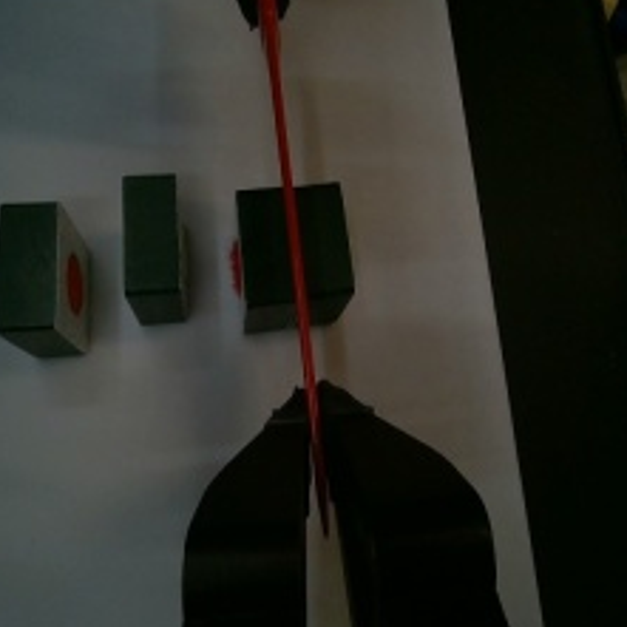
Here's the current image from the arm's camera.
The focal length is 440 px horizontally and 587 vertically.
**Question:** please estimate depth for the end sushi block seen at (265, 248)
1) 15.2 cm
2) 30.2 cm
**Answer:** 1

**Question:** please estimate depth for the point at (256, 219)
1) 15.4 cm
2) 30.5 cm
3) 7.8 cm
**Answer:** 1

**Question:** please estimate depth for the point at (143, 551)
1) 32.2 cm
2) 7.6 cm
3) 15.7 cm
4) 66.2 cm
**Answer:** 3

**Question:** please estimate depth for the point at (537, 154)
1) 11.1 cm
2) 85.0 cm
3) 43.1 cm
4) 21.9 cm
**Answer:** 4

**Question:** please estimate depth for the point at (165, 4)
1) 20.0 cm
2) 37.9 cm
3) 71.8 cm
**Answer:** 1

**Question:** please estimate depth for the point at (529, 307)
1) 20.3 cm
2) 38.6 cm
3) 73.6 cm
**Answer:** 1

